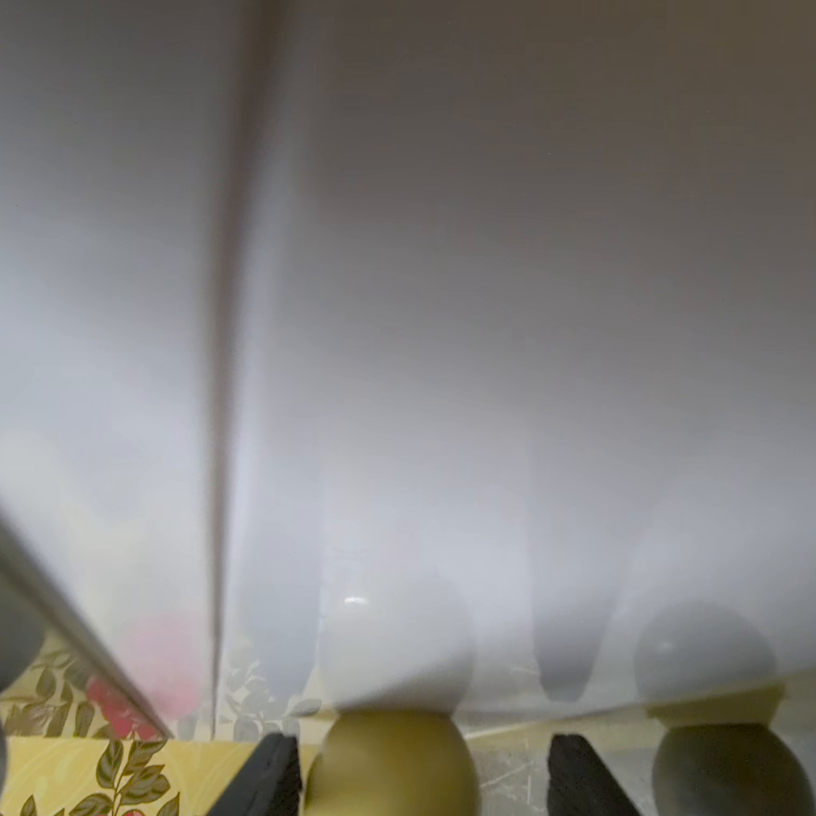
* **gap fingertips the yellowish knob at <393, 773>:** 0.7cm
